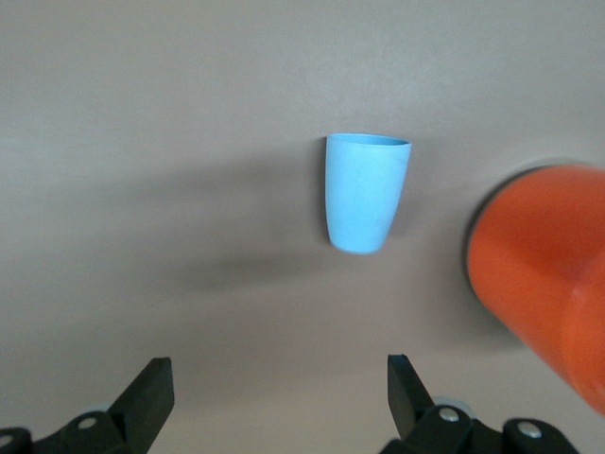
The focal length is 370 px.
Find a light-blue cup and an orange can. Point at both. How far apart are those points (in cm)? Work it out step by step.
Light-blue cup: pixel (366, 165), depth ≈ 29.5 cm
Orange can: pixel (536, 238), depth ≈ 28.3 cm
Gap across the image ≈ 14.4 cm
Depth gap = 29.5 − 28.3 = 1.2 cm
Total distance = √(gap across the image² + depth gap²) = √(14.4² + 1.2²) = 14.4 cm
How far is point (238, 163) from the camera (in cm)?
35.5
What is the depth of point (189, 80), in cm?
33.4
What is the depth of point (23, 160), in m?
0.354
